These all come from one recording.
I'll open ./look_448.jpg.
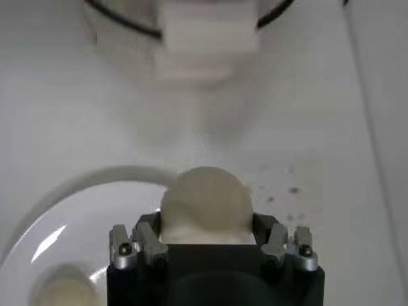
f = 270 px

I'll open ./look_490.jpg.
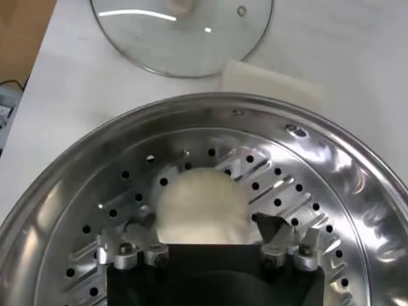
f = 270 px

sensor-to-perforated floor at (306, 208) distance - 248 millimeters
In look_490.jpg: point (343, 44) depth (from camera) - 451 millimeters
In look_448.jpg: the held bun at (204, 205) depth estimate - 190 millimeters
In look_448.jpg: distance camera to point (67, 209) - 347 millimeters
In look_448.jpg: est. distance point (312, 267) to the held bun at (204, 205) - 83 millimeters
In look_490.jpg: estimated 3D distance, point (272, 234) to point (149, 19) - 375 millimeters
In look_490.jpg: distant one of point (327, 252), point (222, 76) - Point (222, 76)
